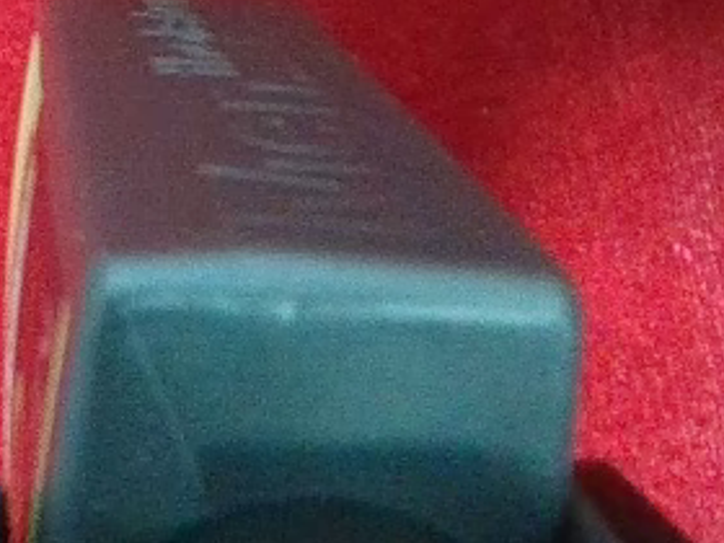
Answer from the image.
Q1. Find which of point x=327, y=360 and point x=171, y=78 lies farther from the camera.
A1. Point x=171, y=78

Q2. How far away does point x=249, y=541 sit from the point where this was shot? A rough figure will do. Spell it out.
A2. Ten centimetres

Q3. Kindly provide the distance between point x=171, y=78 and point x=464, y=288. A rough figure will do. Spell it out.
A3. Five centimetres

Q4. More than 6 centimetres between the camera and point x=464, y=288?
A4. Yes

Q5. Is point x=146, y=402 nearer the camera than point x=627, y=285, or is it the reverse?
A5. Point x=146, y=402

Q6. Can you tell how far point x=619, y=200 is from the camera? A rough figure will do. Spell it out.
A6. Nineteen centimetres

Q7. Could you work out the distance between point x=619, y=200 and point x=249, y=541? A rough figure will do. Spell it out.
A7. Eleven centimetres

